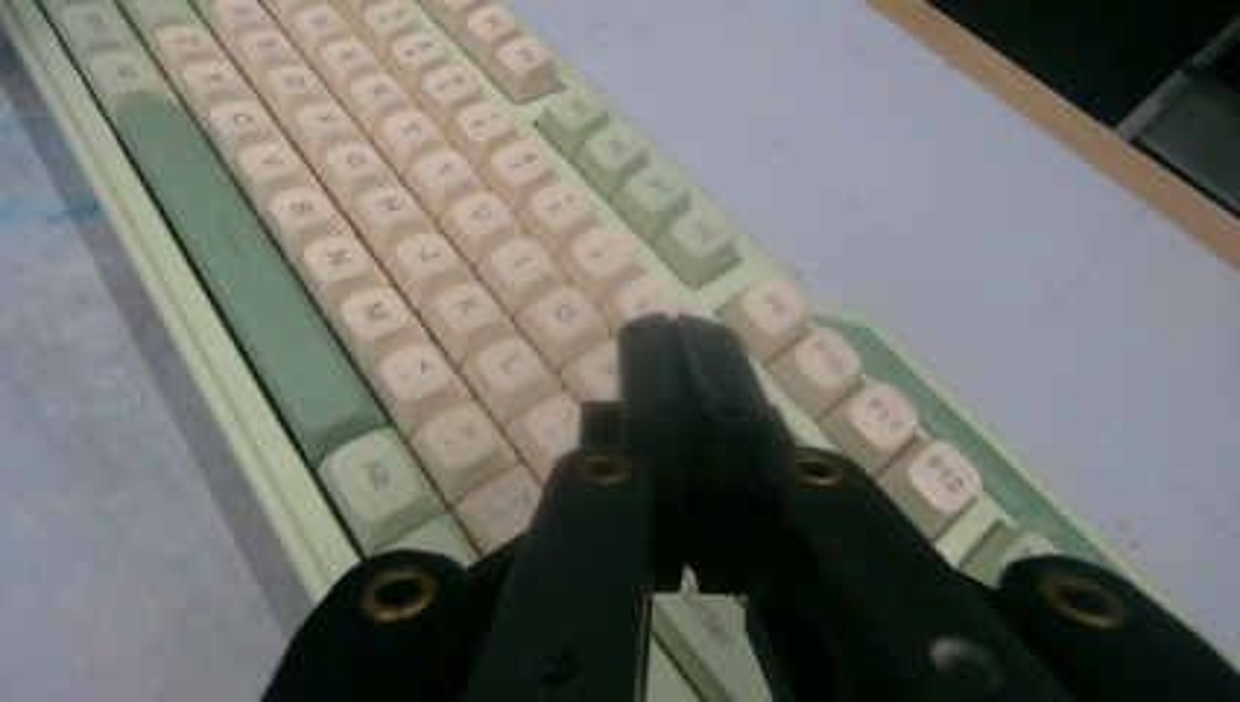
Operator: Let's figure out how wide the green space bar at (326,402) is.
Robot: Side to side, the width of the green space bar at (326,402) is about 0.7 in.
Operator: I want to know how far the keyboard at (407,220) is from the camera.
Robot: From where the picture was taken, the keyboard at (407,220) is about 6.5 in away.
